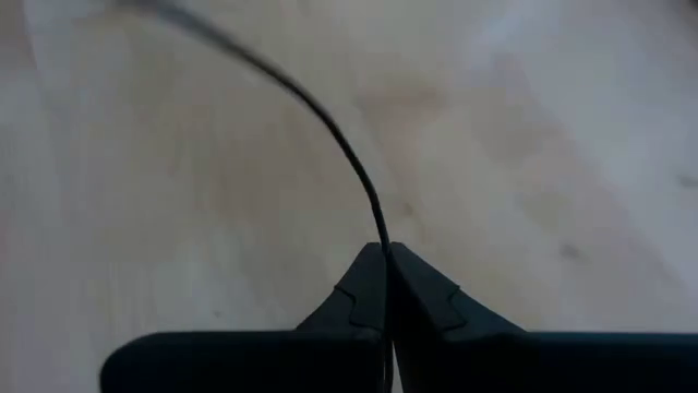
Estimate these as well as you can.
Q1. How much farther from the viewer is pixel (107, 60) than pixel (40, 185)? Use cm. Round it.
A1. That's about 2 cm.

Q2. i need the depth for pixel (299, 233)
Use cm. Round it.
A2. Close to 14 cm.

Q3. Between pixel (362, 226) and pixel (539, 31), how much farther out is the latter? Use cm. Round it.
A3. Approximately 4 cm.

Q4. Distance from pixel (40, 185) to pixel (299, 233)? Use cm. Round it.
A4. Looks like 11 cm.

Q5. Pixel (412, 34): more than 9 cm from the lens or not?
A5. yep

